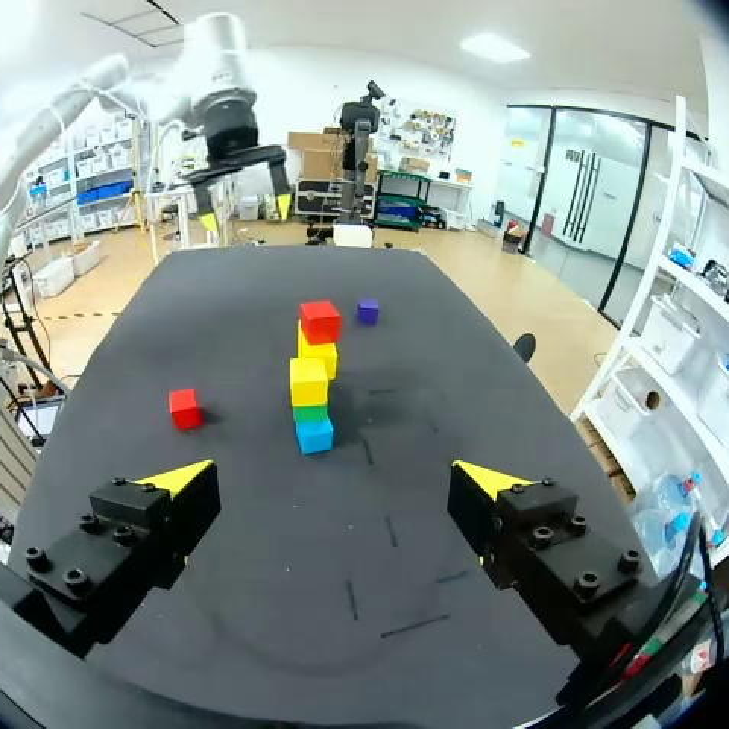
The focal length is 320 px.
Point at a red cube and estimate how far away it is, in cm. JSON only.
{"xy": [321, 318], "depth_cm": 28.7}
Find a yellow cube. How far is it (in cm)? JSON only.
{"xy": [307, 372], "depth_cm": 27.0}
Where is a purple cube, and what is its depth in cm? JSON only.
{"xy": [368, 315], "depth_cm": 50.1}
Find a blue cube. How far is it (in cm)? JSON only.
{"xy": [313, 433], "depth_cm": 29.2}
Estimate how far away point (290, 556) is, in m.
0.220
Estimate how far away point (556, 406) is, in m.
0.392
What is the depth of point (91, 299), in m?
1.953
